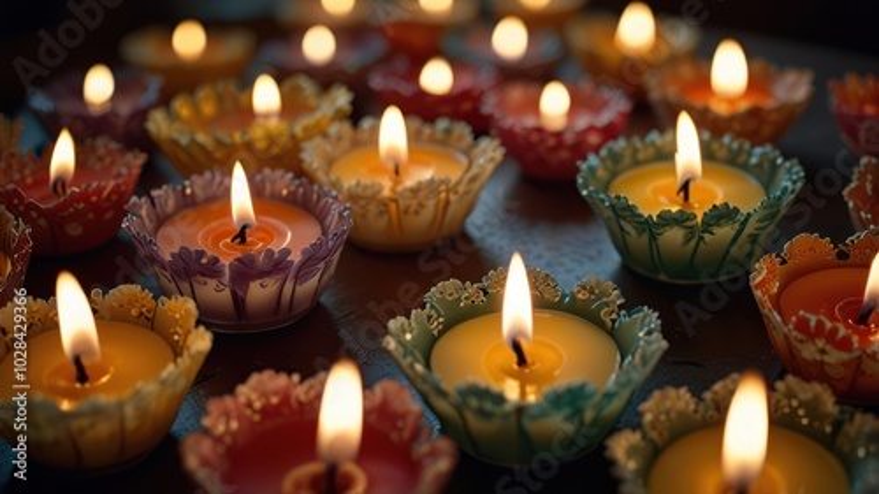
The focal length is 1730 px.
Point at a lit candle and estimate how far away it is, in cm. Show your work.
Location: (746, 454)
Edge pixels: (654, 461), (832, 456)
Span in the image = sqrt((832 - 654)**2 + (461 - 456)**2) = 178 px
Actual span ~ 4.1 cm
Distance from the camera = focal length * actual span / span in the image = 1730 * 4.1 / 178 = 39.8 cm
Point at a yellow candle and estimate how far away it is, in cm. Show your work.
Location: (695, 174)
Edge pixels: (614, 180), (758, 181)
Span in the image = sqrt((758 - 614)**2 + (181 - 180)**2) = 144 px
Actual span ~ 4.3 cm
Distance from the camera = focal length * actual span / span in the image = 1730 * 4.3 / 144 = 51.7 cm
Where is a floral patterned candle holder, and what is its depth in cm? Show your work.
Location: (294, 428)
Edge pixels: (185, 438), (456, 449)
Span in the image = sqrt((456 - 185)**2 + (449 - 438)**2) = 271 px
Actual span ~ 6.3 cm
Distance from the camera = focal length * actual span / span in the image = 1730 * 6.3 / 271 = 40.2 cm
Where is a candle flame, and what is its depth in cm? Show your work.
Location: (746, 433)
Edge pixels: (737, 491), (753, 373)
Span in the image = sqrt((753 - 737)**2 + (491 - 373)**2) = 119 px
Actual span ~ 2.6 cm
Distance from the camera = focal length * actual span / span in the image = 1730 * 2.6 / 119 = 37.8 cm
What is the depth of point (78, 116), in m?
0.56
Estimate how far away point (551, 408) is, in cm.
39.6
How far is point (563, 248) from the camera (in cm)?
51.5
